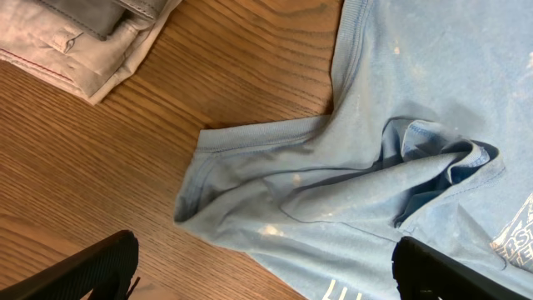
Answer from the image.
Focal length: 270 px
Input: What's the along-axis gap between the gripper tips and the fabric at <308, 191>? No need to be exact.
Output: 11 centimetres
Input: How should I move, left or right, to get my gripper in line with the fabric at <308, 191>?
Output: right
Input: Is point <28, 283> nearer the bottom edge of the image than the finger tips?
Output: yes
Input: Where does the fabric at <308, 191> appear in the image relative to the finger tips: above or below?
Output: above
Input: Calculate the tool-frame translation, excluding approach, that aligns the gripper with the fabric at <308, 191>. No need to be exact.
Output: right 3 centimetres, down 5 centimetres
